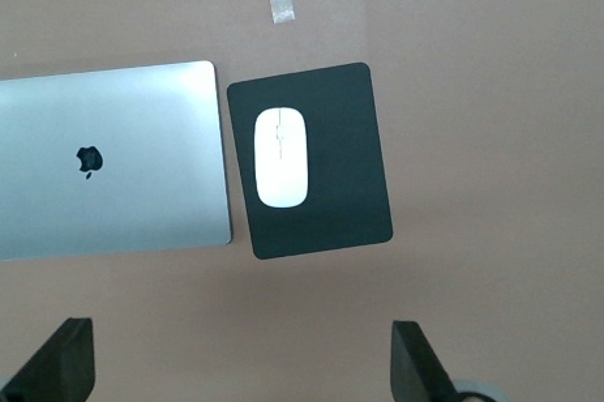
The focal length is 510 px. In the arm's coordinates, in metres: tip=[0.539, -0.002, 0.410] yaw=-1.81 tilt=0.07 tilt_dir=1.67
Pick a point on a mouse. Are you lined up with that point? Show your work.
Mouse: pixel (281, 155)
Where the gripper would land: (290, 156)
Gap right in the image ≈ -0.011 m
Gap up in the image ≈ 0.000 m
Image right, in the arm's axes = (cos(yaw), sin(yaw)) = (cos(-1.81), sin(-1.81)) = (-0.237, -0.972)
Image up, in the arm's axes = (-sin(yaw), cos(yaw)) = (0.972, -0.237)
Move = gap right × image right + gap up × image up = -0.011 × (-0.237, -0.972) + 0.000 × (0.972, -0.237) = (0.003, 0.011) m
Target = tip + move = (0.539, -0.002) + (0.003, 0.011) = (0.542, 0.009) m
Length of the move = √(0.003² + 0.011²) = 0.011 m
Lined up (within 0.02 m)? 0.011 < 0.02, so yes
